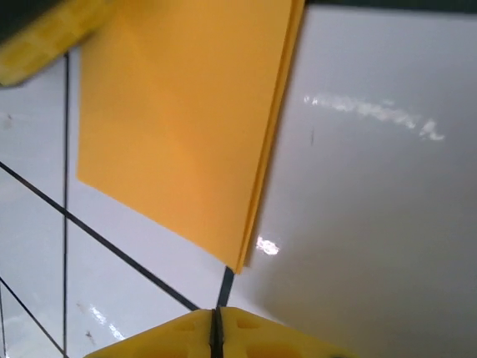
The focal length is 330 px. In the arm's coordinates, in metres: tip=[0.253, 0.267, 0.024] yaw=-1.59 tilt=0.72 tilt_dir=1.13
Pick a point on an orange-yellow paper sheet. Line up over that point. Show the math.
Orange-yellow paper sheet: at (183, 81)
Where the gripper would land: (246, 304)
Error right in the image ~ -0.021 m
Error up in the image ~ 0.070 m
Image right, in the arm's axes = (cos(yaw), sin(yaw)) = (cos(-1.59), sin(-1.59)) = (-0.019, -1.000)
Image up, in the arm's axes = (-sin(yaw), cos(yaw)) = (1.000, -0.019)
Move = error right * image right + error up * image up = -0.021 * (-0.019, -1.000) + 0.070 * (1.000, -0.019) = (0.070, 0.020) m
Target = tip + move = (0.253, 0.267) + (0.070, 0.020) = (0.323, 0.287) m
Length of the move = sqrt(0.070**2 + 0.020**2) = 0.073 m
Lined up to begin with (within 0.02 m)? 0.073 >= 0.02, so no
